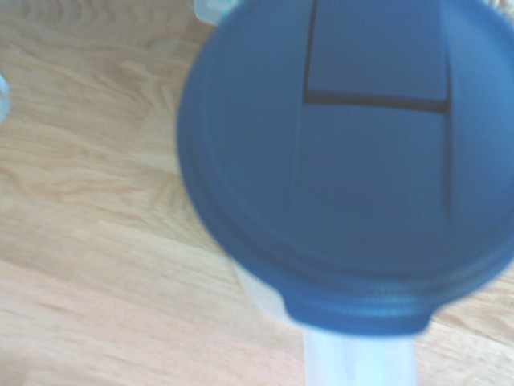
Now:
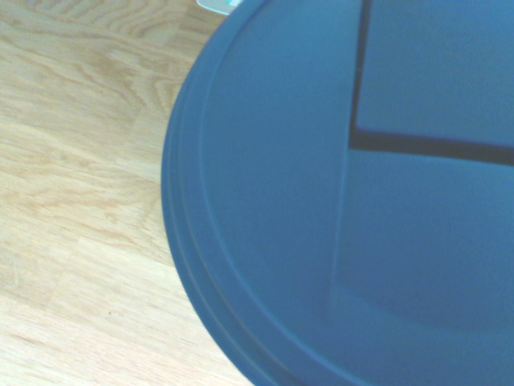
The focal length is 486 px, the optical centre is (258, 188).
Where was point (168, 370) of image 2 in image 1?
[178, 330]
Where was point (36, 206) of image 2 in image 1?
[60, 194]
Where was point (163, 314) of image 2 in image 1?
[173, 282]
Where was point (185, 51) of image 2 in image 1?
[186, 58]
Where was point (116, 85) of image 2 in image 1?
[127, 89]
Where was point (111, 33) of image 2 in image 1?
[122, 45]
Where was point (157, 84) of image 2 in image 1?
[163, 88]
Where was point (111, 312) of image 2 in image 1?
[127, 282]
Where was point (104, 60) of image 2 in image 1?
[117, 69]
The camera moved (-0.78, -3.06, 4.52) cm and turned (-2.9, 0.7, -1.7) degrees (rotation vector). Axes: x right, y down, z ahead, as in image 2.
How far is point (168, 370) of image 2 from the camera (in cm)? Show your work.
In image 1: (178, 330)
Lens distortion: small
With the camera's turn undone = (178, 330) rotated by (2.9, -0.7, 1.7) degrees = (169, 301)
Parallax in y = 301 - 370 = -69 px
Pixels from centre = 301 - 188 = 113 px
Depth = (focal length · move down - pixels from centre · move ahead) / parallax = (486 · (-3.06) - 113 · 4.52) / (-69) = (-1487.16 - 510.76) / (-69) = -1997.92 / (-69) = 29.0 cm
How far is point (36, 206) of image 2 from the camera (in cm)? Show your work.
In image 1: (60, 194)
Lens distortion: small
With the camera's turn undone = (60, 194) rotated by (2.9, -0.7, 1.7) degrees = (53, 163)
Parallax in y = 163 - 206 = -43 px
Pixels from centre = 163 - 188 = -25 px
Depth = (focal length · move down - pixels from centre · move ahead) / parallax = (486 · (-3.06) - (-25) · 4.52) / (-43) = (-1487.16 - (-113)) / (-43) = -1374.16 / (-43) = 32.0 cm
